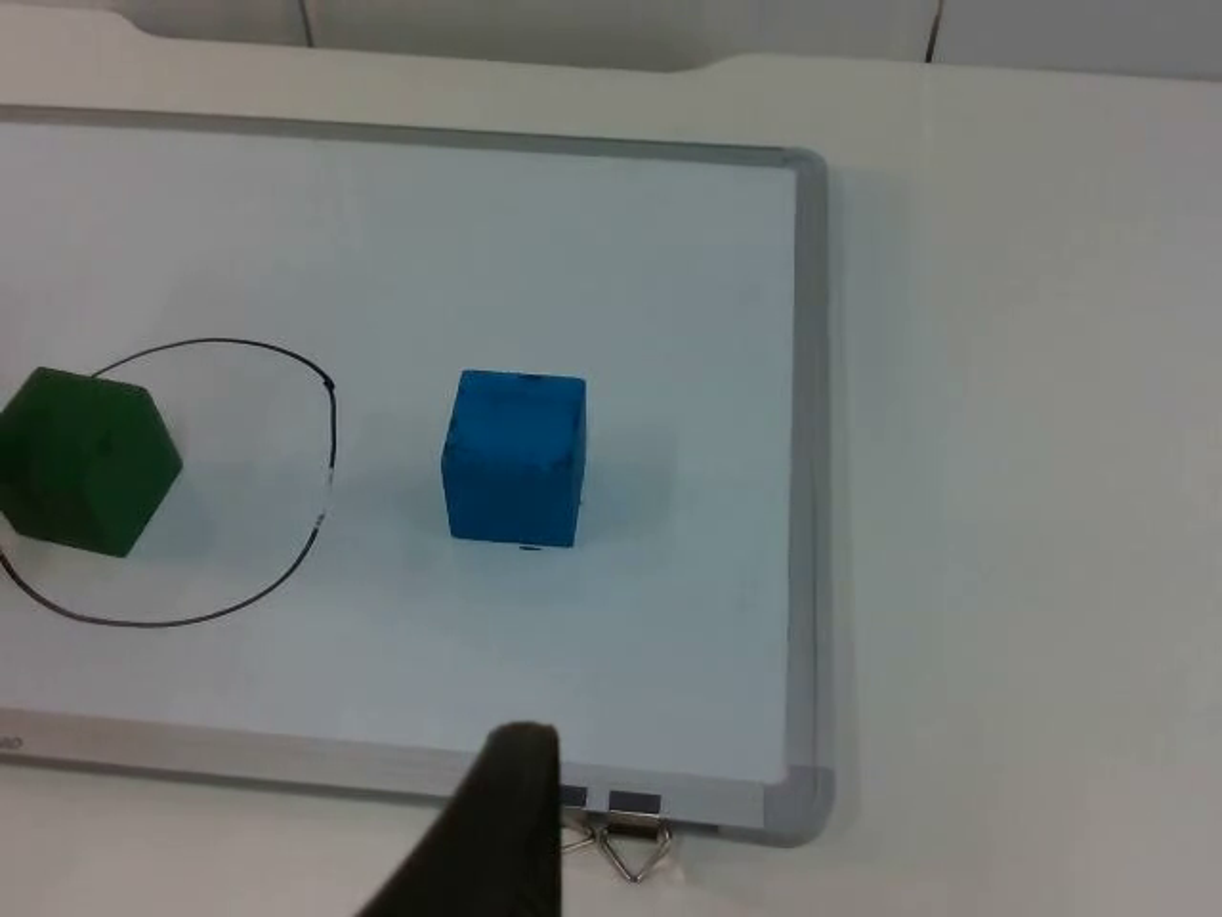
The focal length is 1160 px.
After a horizontal flip of the image, would the blue cube at (x=516, y=440) sit on the right side of the green cube at (x=90, y=463)?
(a) no
(b) yes
Answer: a
Which horizontal direction in the image must a gripper holding the green cube at (x=90, y=463) go to deliver it to the blue cube at (x=516, y=440), right or left?
(a) left
(b) right
Answer: b
